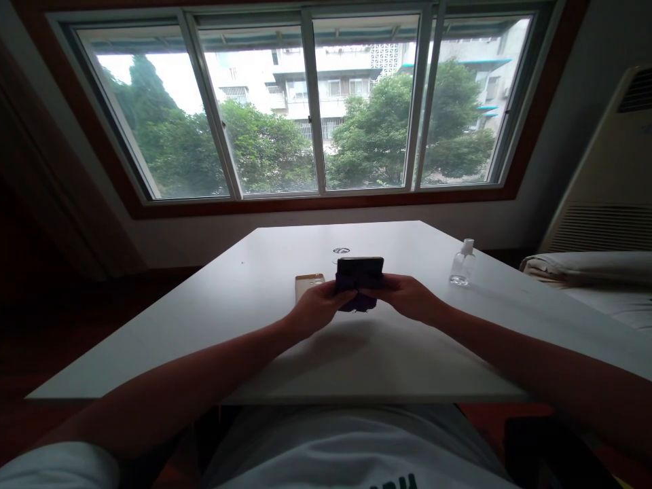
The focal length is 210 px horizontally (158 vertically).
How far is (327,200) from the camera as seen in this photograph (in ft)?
5.891

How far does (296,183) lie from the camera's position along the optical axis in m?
7.156

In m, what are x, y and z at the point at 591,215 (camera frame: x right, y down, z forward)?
(2.134, -0.315, 1.701)

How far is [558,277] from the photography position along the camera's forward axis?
3.706 ft

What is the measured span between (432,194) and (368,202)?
1.739 feet

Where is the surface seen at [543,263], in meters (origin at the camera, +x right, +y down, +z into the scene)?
(1.202, 0.139, 1.173)

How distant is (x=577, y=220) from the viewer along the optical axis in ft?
5.559

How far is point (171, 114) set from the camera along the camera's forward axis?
5.070 meters

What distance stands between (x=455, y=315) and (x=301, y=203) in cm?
165.9

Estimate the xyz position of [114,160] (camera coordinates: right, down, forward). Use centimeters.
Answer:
(-160.3, -84.5, 158.9)

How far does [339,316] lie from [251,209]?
68.45 inches

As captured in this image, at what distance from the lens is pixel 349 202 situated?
5.909 feet

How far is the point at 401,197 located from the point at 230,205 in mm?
1466

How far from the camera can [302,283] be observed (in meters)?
0.562

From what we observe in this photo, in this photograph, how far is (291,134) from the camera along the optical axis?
7646 mm

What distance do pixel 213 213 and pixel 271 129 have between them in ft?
24.064

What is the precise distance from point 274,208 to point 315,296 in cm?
168.2

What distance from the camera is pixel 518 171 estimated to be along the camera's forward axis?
1.766 metres

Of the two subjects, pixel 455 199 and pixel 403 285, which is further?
pixel 455 199
